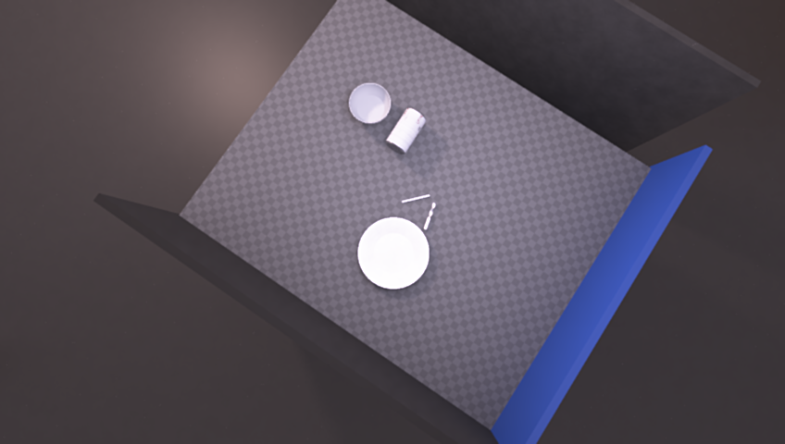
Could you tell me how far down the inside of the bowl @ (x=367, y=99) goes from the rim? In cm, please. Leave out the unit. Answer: 4.2
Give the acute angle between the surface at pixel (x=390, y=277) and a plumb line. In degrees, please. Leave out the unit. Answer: 69
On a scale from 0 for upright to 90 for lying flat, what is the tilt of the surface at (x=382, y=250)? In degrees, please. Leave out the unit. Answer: 90
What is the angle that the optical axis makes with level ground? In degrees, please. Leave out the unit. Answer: 84
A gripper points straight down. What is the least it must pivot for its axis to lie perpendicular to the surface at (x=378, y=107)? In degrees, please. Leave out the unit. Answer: 0
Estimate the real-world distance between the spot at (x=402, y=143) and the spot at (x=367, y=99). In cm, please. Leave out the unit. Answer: 19.1
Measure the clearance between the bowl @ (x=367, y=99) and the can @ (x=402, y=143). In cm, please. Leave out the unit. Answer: 3.8
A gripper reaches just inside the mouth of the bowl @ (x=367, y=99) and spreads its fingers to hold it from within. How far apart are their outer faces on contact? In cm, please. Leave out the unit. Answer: 11.7
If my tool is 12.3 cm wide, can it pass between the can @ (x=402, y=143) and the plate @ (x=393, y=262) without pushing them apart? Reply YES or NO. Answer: YES.
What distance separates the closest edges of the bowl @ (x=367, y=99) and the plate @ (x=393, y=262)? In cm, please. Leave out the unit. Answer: 27.8
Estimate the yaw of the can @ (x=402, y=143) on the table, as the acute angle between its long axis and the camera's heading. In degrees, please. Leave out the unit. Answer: 29
